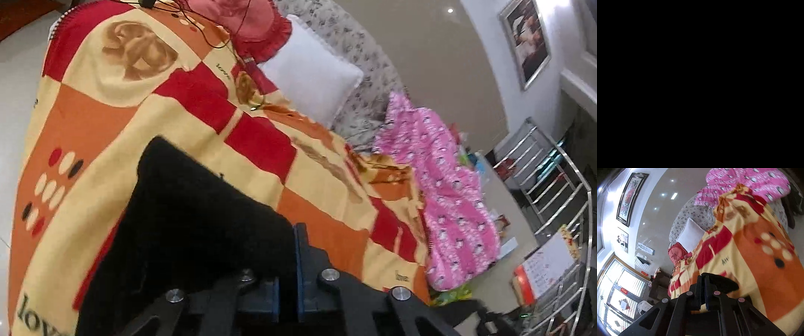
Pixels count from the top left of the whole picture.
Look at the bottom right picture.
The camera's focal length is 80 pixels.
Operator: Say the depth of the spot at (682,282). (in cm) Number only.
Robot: 54.5
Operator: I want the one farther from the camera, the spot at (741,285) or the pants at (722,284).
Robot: spot at (741,285)
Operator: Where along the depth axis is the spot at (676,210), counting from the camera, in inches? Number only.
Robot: 44.2
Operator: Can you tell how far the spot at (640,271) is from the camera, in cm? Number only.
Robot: 215.3
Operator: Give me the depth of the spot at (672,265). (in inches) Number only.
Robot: 75.7
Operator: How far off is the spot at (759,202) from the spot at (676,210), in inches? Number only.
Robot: 48.7
